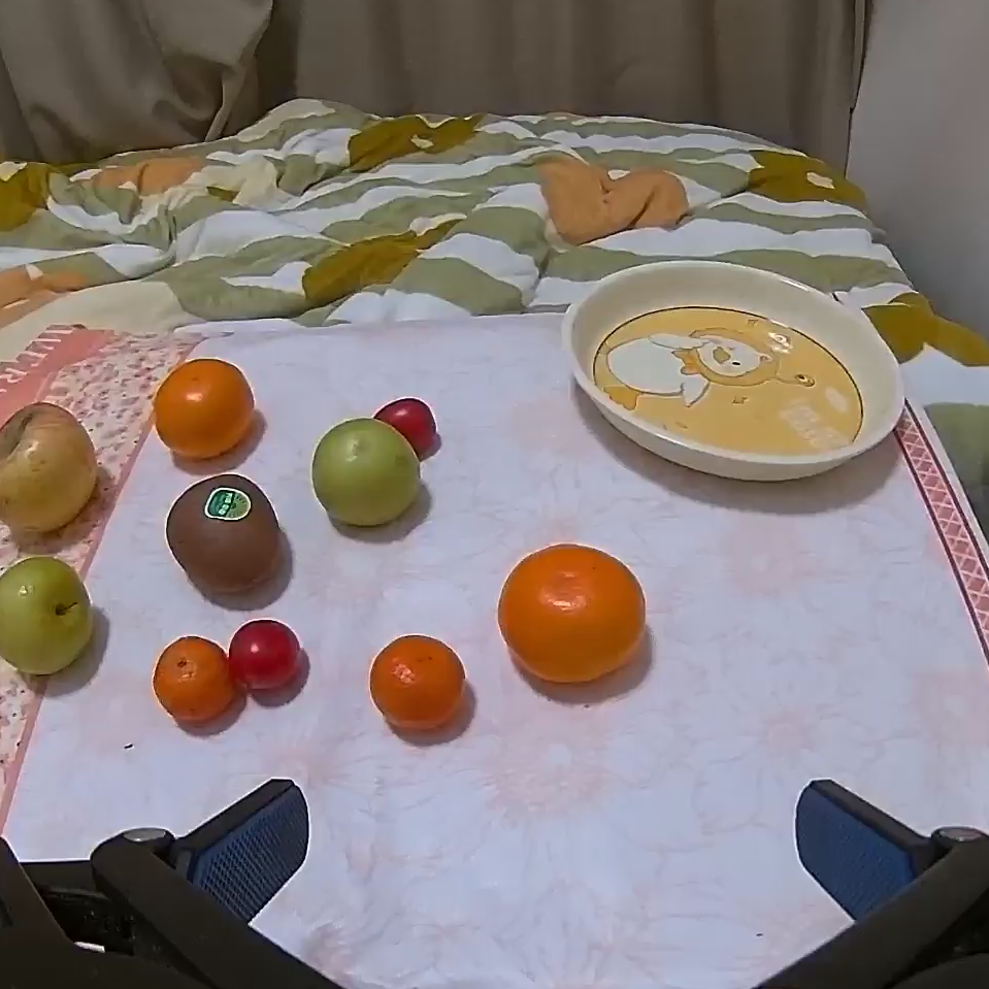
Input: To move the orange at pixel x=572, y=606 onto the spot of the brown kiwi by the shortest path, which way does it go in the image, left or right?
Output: Left
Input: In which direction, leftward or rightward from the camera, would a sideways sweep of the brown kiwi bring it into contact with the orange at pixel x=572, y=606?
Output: Rightward
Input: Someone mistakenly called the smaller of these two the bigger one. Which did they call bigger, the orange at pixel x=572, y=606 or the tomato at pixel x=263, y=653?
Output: The tomato
